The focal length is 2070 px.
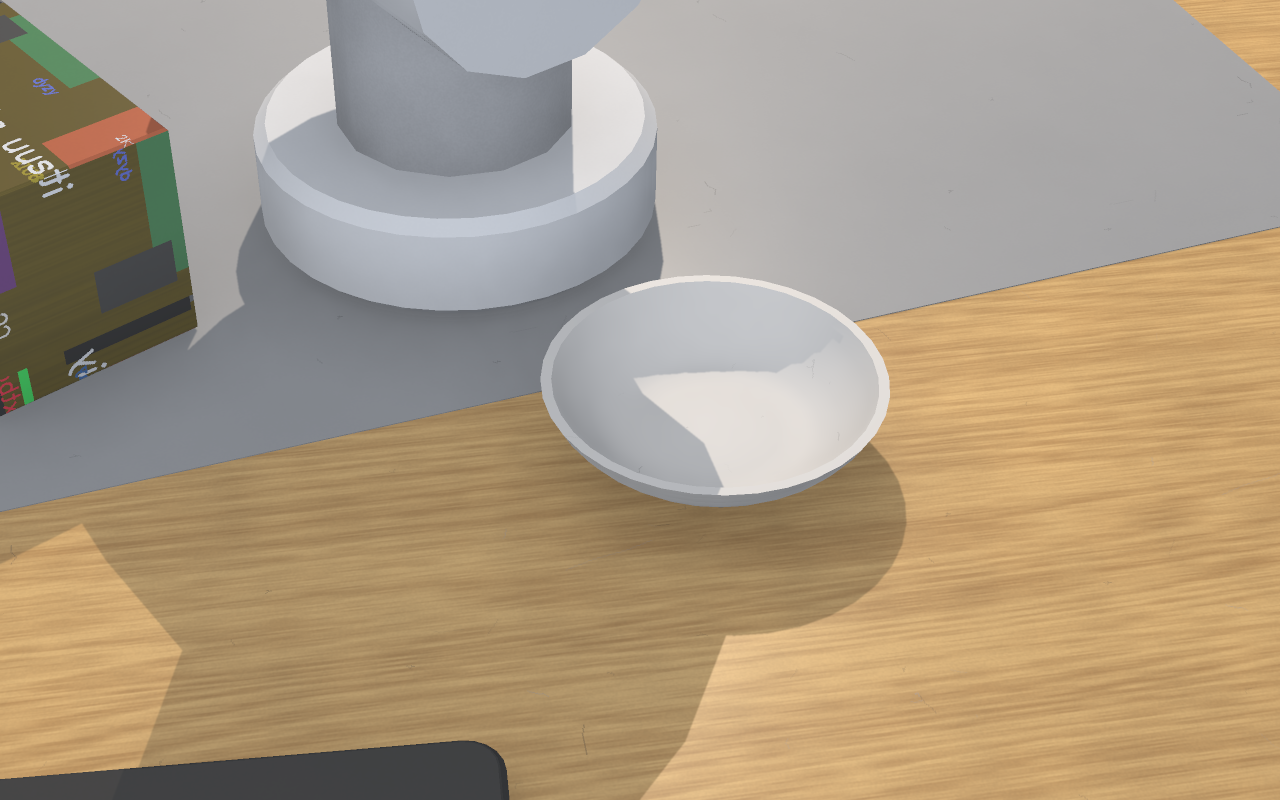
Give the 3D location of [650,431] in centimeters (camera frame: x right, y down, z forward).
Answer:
(0.3, 0.9, 58.8)

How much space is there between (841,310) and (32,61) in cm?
25.3

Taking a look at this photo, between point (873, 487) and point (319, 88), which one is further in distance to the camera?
point (319, 88)

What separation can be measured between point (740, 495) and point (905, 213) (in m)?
0.176

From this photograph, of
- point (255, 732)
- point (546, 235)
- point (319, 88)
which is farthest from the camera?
point (319, 88)

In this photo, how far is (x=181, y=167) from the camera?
695 millimetres

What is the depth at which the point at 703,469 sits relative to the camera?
1.888 feet

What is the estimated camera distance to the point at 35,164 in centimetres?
56.7

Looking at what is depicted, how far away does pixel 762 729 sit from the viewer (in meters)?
0.508

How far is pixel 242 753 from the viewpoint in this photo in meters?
0.500

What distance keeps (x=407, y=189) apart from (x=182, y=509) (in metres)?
0.123

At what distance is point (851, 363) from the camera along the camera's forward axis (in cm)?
59.3

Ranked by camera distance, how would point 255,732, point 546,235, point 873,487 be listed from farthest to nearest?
point 546,235 → point 873,487 → point 255,732

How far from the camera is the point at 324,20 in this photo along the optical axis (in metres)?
0.773

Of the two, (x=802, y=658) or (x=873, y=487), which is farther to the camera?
(x=873, y=487)

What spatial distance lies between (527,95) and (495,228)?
4.3 cm

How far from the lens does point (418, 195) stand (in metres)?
0.623

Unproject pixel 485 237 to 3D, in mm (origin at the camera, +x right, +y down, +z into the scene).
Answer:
(-46, -48, 614)

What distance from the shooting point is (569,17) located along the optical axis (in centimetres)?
59.6

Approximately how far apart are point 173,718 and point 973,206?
1.048 feet

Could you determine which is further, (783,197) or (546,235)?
(783,197)

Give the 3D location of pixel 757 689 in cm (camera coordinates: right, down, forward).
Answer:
(2.9, 7.2, 51.8)

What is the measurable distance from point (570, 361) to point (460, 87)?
0.297 ft
